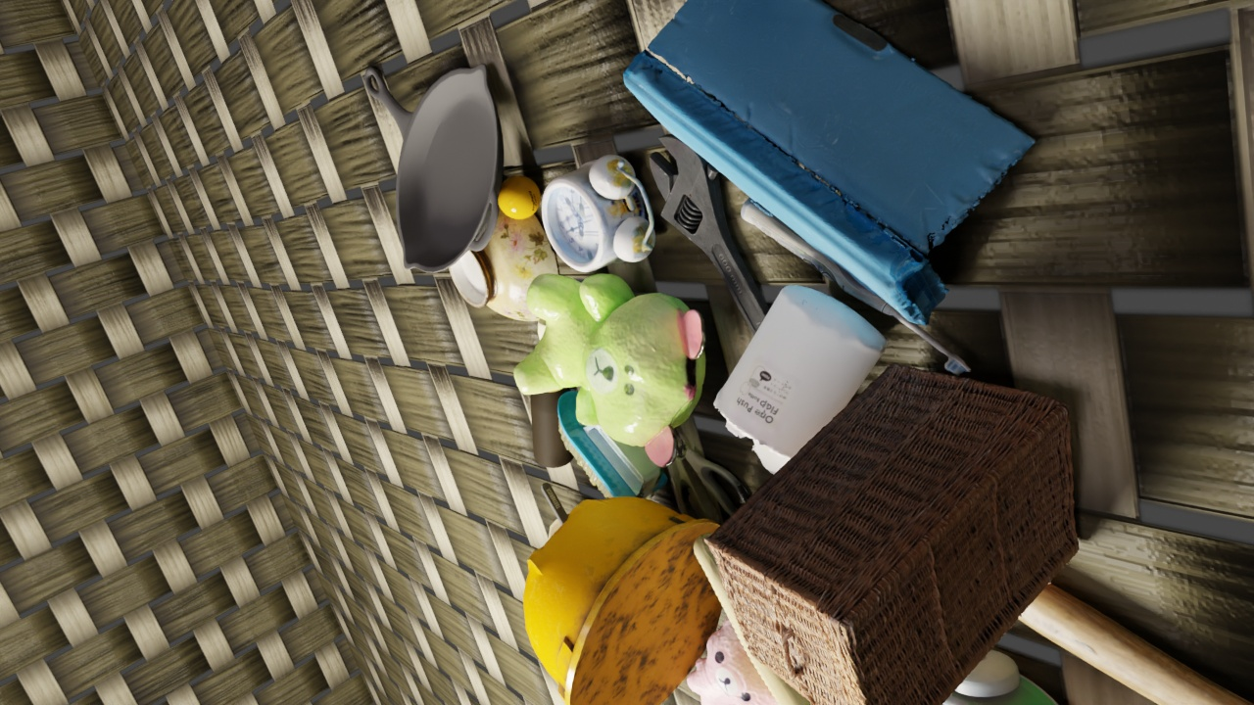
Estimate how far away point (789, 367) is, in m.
0.574
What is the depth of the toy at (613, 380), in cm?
76.2
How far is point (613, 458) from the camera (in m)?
0.852
